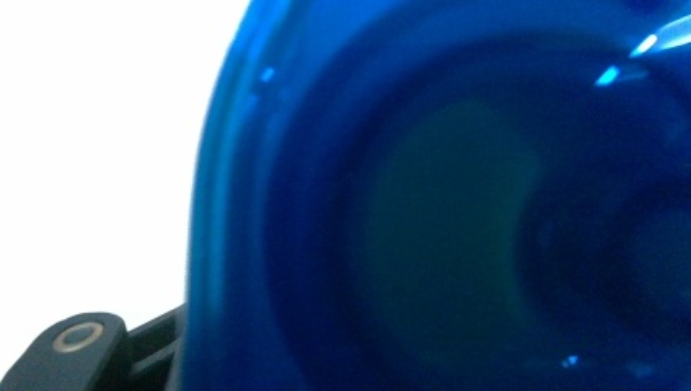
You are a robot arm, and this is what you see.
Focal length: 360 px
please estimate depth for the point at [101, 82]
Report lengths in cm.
around 24.6cm
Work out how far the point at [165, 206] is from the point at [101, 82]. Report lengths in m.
around 0.101m
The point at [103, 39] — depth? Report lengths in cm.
around 25.0cm
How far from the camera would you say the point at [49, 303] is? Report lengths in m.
around 0.227m
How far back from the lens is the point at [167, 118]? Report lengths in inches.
around 9.5in
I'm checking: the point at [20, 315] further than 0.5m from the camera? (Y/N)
N
